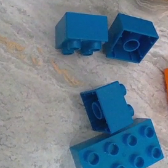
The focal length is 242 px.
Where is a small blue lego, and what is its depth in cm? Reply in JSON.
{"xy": [106, 107], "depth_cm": 16.3}
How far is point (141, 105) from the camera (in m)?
0.21
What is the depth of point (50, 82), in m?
0.18
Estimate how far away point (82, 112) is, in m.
0.19
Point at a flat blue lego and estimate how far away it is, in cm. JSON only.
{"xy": [116, 156], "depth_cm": 17.1}
